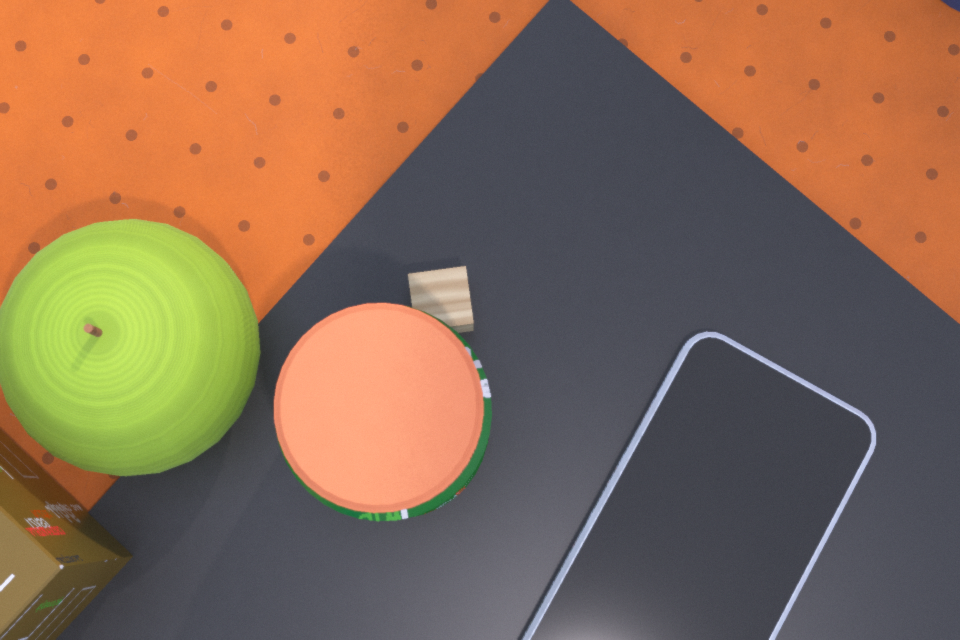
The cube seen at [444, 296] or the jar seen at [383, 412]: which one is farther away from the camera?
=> The cube
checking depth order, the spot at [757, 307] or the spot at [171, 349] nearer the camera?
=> The spot at [171, 349]
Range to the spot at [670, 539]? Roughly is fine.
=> Approximately 445 millimeters
